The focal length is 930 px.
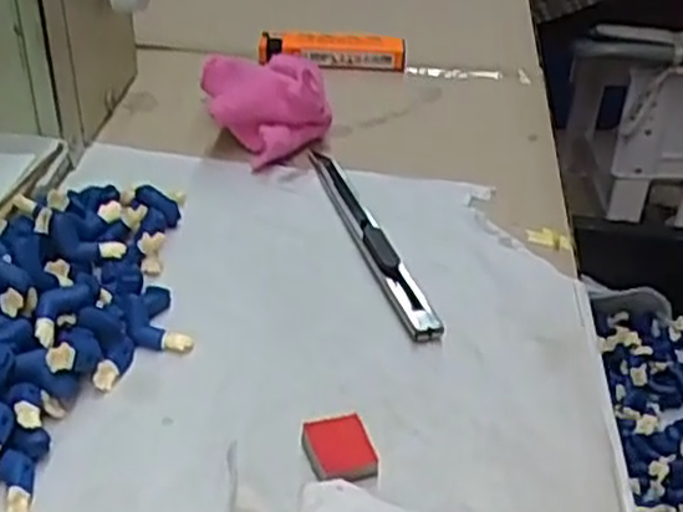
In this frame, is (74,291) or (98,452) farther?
(74,291)

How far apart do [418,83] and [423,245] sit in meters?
0.162

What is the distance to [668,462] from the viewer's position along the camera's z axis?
0.589 meters

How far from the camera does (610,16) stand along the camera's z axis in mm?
1123

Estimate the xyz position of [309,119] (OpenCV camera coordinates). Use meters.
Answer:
(-0.015, -0.063, 0.429)

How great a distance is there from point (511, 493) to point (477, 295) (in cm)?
9.2

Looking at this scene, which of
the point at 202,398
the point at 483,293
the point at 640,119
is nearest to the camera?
the point at 202,398

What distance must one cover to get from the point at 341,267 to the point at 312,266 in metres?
0.011

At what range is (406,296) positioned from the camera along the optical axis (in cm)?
34.4

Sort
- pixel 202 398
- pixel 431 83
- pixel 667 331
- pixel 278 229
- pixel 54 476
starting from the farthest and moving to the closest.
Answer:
pixel 667 331, pixel 431 83, pixel 278 229, pixel 202 398, pixel 54 476

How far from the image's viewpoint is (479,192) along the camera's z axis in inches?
15.90

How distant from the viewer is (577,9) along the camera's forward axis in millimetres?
1117

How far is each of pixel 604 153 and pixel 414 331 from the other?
157.5cm

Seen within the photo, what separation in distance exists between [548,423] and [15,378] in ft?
0.554

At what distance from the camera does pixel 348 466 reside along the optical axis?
278 mm

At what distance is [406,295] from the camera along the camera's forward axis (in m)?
0.344

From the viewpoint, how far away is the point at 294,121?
0.423 m

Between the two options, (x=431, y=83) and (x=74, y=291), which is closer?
(x=74, y=291)

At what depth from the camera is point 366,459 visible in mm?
279

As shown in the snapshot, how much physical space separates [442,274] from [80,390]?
13.8 centimetres

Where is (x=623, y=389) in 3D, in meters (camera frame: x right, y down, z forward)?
(0.194, 0.092, 0.642)

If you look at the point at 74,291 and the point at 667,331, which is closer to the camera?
the point at 74,291

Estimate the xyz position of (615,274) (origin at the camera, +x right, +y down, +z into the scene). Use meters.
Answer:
(0.192, 0.013, 0.657)
